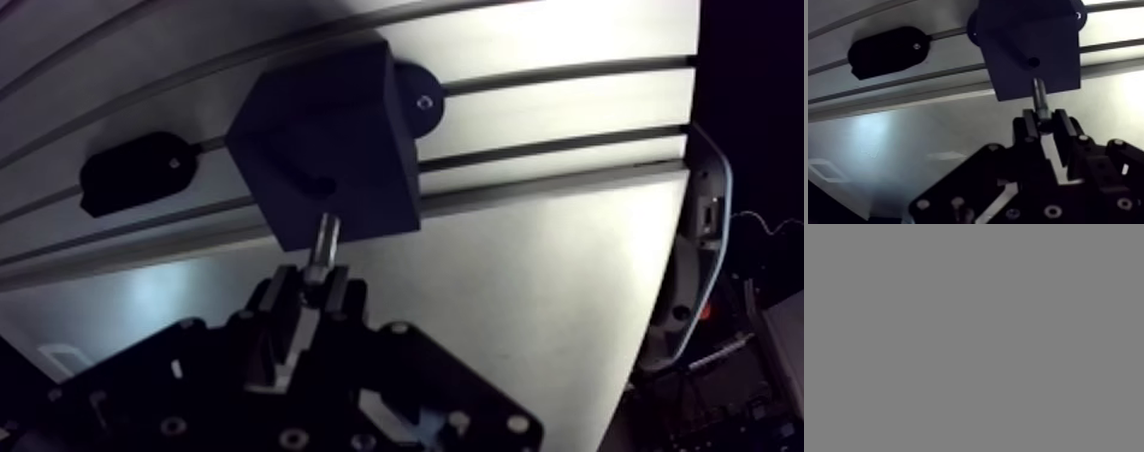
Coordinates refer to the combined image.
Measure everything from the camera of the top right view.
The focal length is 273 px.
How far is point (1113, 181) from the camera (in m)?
0.09
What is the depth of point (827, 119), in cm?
36.0
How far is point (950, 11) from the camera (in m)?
0.26
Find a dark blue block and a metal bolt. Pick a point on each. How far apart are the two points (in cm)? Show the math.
Dark blue block: at (1029, 37), depth ≈ 19.6 cm
Metal bolt: at (1039, 97), depth ≈ 18.8 cm
Offset across the image ≈ 4.4 cm
Depth offset = 19.6 − 18.8 = 0.8 cm
Straight-line distance = √(offset across the image² + depth offset²) = √(4.4² + 0.8²) = 4.5 cm
